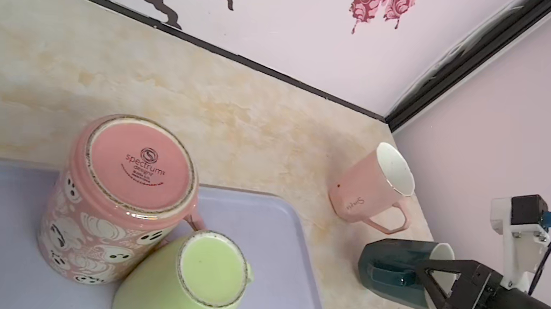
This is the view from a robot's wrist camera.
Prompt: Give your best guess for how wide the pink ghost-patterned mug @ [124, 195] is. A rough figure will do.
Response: around 9 cm

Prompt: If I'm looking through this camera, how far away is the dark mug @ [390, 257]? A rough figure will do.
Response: around 48 cm

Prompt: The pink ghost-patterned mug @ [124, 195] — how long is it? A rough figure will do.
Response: around 13 cm

